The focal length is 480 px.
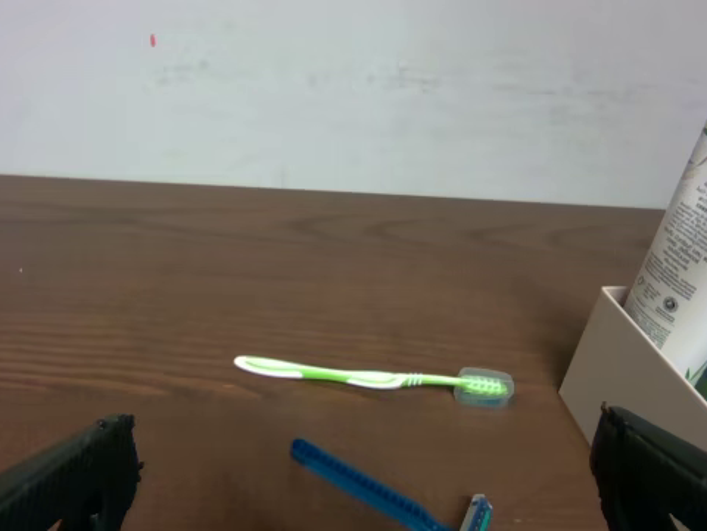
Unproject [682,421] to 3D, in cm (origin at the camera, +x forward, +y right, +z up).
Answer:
(22.1, 15.5, -7.3)

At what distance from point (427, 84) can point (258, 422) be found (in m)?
0.42

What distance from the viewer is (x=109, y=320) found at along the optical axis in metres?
0.38

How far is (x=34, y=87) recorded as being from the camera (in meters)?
0.54

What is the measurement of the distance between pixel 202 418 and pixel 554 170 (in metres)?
0.51

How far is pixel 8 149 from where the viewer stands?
580mm

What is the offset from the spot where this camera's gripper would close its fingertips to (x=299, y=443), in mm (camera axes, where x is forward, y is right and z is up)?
(189, -31, -72)

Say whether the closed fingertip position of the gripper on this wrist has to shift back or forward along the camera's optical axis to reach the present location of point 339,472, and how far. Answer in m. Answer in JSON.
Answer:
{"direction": "forward", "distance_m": 0.175}

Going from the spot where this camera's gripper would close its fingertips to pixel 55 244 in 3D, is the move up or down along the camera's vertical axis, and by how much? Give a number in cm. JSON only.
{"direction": "up", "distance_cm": 5.5}

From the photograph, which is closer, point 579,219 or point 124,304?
point 124,304

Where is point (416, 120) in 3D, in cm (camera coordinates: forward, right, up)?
(57.1, 7.5, 17.3)

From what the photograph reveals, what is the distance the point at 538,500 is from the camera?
0.878 ft

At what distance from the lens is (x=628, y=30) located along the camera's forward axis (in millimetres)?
523

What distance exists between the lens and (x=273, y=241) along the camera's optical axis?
49.9 centimetres

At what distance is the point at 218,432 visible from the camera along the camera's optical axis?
0.966 feet

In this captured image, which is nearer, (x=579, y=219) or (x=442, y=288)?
(x=442, y=288)

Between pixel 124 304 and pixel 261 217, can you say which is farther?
pixel 261 217

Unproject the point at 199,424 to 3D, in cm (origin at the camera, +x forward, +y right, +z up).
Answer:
(29.9, -9.6, -9.9)

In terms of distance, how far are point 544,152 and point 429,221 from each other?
0.581 feet

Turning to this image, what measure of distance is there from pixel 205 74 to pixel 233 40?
50 millimetres

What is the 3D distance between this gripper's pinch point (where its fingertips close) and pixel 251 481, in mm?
201

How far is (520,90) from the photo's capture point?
0.55 m

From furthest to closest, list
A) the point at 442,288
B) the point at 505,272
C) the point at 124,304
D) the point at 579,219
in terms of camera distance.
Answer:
the point at 579,219, the point at 505,272, the point at 442,288, the point at 124,304

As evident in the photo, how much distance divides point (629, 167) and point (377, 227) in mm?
343

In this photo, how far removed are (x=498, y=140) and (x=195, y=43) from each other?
1.208 ft

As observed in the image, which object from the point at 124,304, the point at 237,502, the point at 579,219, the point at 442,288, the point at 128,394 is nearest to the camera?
the point at 237,502

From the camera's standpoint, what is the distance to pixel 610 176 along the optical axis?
61.2 cm
